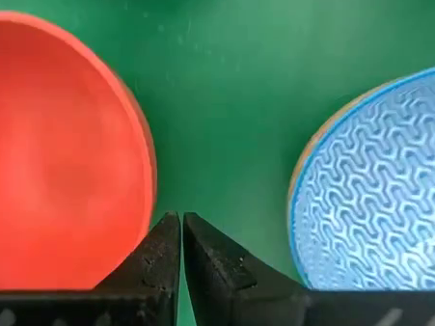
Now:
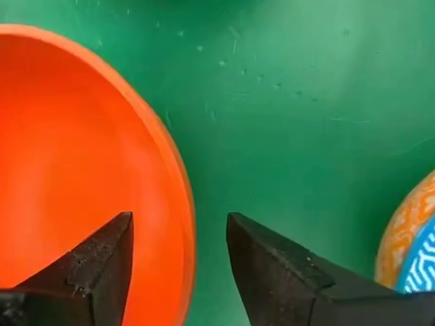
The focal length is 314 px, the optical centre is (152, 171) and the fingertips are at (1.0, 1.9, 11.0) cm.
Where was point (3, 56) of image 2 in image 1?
out of view
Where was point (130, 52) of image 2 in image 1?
[102, 31]
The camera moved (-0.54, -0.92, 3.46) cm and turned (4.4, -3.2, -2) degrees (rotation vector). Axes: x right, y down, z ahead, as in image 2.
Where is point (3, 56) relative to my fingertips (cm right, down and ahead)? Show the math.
In image 1: out of view, so can't triangulate
Depth ≈ 11.6 cm
Right of the camera = (x - centre x) × depth / focal length = (3 - 152) × 11.6 / 314 = -5.5 cm
Down from the camera = (y - centre y) × depth / focal length = (56 - 171) × 11.6 / 314 = -4.2 cm
Offset = (right, down, depth) - fingertips = (-5.5, -4.2, 11.6) - (1.0, 1.9, 11.0) = (-6.5, -6.1, 0.6) cm
Between the fingers? no
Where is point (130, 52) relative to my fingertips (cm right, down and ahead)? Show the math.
In image 1: (102, 31)
Lens distortion: small
With the camera's turn undone = (102, 31) rotated by (-4.4, 3.2, 2) degrees = (125, 59)
Disparity in y = 59 - 52 = 7 px, too small to triangulate
Depth ≈ 16.5 cm
Right of the camera = (x - centre x) × depth / focal length = (130 - 152) × 16.5 / 314 = -1.2 cm
Down from the camera = (y - centre y) × depth / focal length = (52 - 171) × 16.5 / 314 = -6.3 cm
Offset = (right, down, depth) - fingertips = (-1.2, -6.3, 16.5) - (1.0, 1.9, 11.0) = (-2.2, -8.2, 5.5) cm
Between the fingers? no
